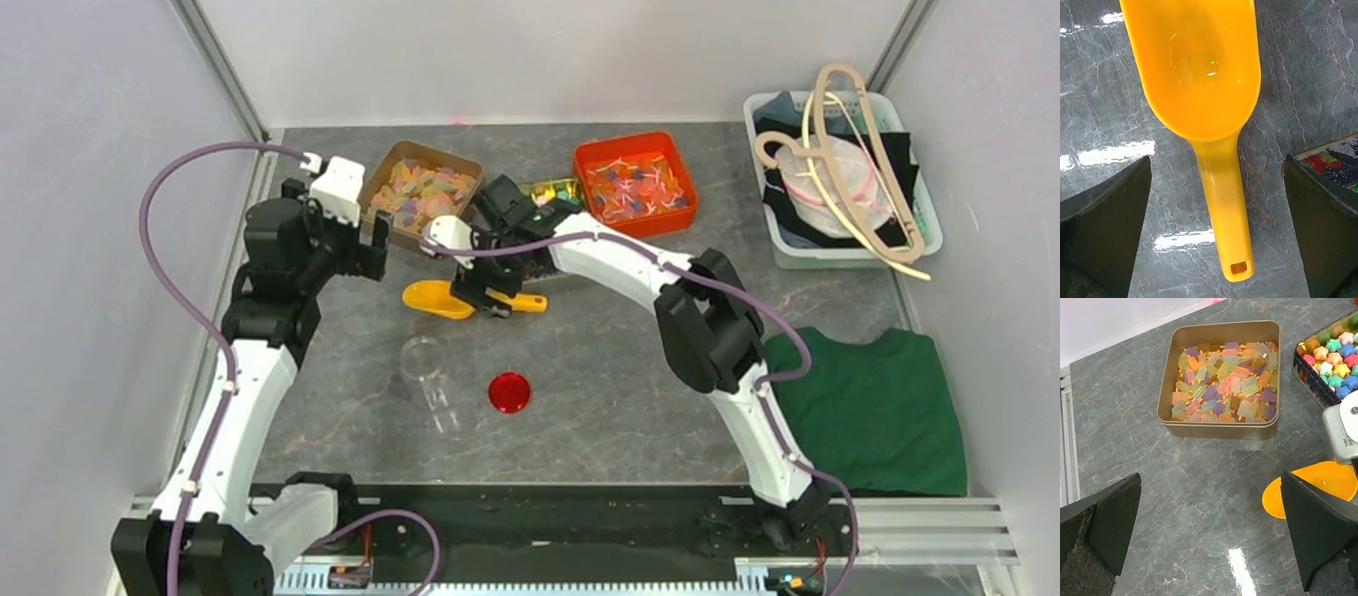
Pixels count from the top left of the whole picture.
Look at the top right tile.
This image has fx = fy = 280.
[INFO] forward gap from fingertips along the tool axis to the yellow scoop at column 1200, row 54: 0.054 m
